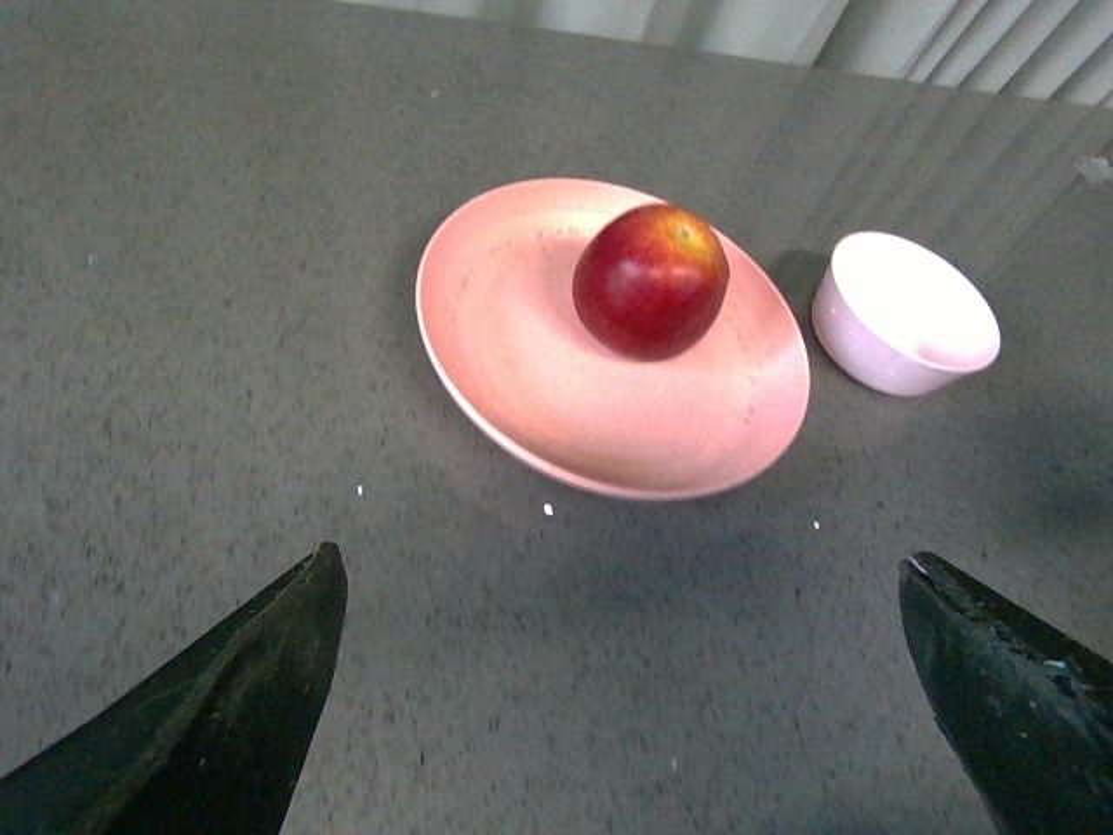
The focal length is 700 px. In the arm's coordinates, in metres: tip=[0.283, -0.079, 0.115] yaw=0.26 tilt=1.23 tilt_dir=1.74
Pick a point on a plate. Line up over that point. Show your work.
Plate: pixel (689, 425)
Where the gripper would land: (434, 818)
Gap right in the picture ≈ 0.110 m
Gap up in the picture ≈ 0.189 m
Picture right, in the arm's axes = (cos(yaw), sin(yaw)) = (cos(0.26), sin(0.26)) = (0.966, 0.257)
Picture up, in the arm's axes = (-sin(yaw), cos(yaw)) = (-0.257, 0.966)
Move = gap right * picture right + gap up * picture up = 0.110 * (0.966, 0.257) + 0.189 * (-0.257, 0.966) = (0.058, 0.211) m
Goal = tip + move = (0.283, -0.079) + (0.058, 0.211) = (0.341, 0.132) m
Length of the move = sqrt(0.058^2 + 0.211^2) = 0.219 m
Lined up already (within 0.02 m)? 0.219 >= 0.02, so no
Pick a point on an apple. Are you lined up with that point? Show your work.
Apple: pixel (651, 277)
Where the gripper would land: (434, 818)
Gap right in the picture ≈ 0.070 m
Gap up in the picture ≈ 0.233 m
Picture right, in the arm's axes = (cos(yaw), sin(yaw)) = (cos(0.26), sin(0.26)) = (0.966, 0.257)
Picture up, in the arm's axes = (-sin(yaw), cos(yaw)) = (-0.257, 0.966)
Move = gap right * picture right + gap up * picture up = 0.070 * (0.966, 0.257) + 0.233 * (-0.257, 0.966) = (0.008, 0.243) m
Goal = tip + move = (0.283, -0.079) + (0.008, 0.243) = (0.291, 0.164) m
Length of the move = sqrt(0.008^2 + 0.243^2) = 0.243 m
Lined up (within 0.02 m)? 0.243 >= 0.02, so no
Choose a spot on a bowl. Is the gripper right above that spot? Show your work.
Bowl: pixel (898, 317)
Where the gripper would land: (434, 818)
Gap right in the picture ≈ 0.274 m
Gap up in the picture ≈ 0.313 m
Picture right, in the arm's axes = (cos(yaw), sin(yaw)) = (cos(0.26), sin(0.26)) = (0.966, 0.257)
Picture up, in the arm's axes = (-sin(yaw), cos(yaw)) = (-0.257, 0.966)
Move = gap right * picture right + gap up * picture up = 0.274 * (0.966, 0.257) + 0.313 * (-0.257, 0.966) = (0.184, 0.373) m
Goal = tip + move = (0.283, -0.079) + (0.184, 0.373) = (0.467, 0.294) m
Length of the move = sqrt(0.184^2 + 0.373^2) = 0.416 m
Lined up (within 0.02 m)? 0.416 >= 0.02, so no
